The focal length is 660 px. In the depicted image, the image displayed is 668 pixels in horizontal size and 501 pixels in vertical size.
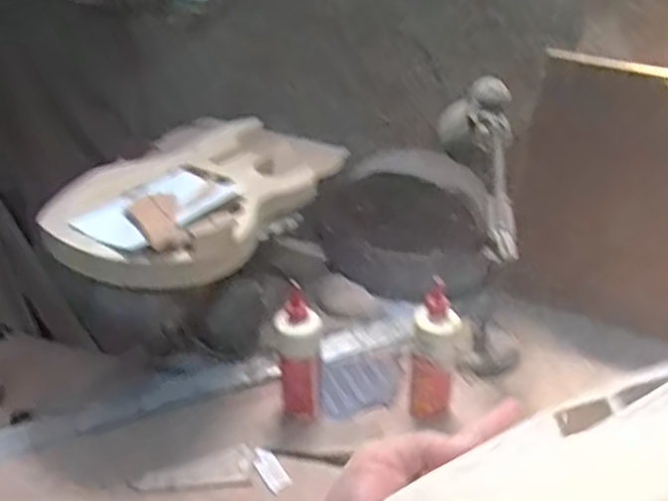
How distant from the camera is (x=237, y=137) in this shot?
1269 millimetres

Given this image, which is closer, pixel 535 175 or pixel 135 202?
pixel 135 202

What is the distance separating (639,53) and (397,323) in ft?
2.037

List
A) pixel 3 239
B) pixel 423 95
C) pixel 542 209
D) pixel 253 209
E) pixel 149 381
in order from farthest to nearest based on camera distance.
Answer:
pixel 3 239 > pixel 423 95 > pixel 542 209 > pixel 149 381 > pixel 253 209

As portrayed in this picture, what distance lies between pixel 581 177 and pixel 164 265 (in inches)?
27.81

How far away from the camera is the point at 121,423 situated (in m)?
1.017

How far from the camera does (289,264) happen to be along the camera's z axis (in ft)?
4.622

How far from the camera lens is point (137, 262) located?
846 mm

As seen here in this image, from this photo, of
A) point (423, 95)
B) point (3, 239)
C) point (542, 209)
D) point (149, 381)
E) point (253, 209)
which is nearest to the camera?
point (253, 209)

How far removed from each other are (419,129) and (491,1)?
0.948 ft

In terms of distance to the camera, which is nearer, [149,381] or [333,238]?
[149,381]

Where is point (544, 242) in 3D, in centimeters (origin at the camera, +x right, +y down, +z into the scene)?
(38.8, -1.6, 121.5)

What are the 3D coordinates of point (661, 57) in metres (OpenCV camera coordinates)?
(0.541, -0.319, 1.086)

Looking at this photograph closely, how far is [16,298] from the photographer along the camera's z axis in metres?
1.914

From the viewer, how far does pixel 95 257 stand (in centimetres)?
84.6

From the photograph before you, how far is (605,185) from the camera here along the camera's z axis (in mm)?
1096

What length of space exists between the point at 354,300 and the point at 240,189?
20.93 inches

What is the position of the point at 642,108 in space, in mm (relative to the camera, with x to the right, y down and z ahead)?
(455, -209, 971)

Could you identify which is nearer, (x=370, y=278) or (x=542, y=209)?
(x=542, y=209)

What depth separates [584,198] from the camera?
1132 mm

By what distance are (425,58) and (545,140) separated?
0.296 m

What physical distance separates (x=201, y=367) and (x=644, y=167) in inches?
31.05

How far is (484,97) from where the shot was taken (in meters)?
1.043
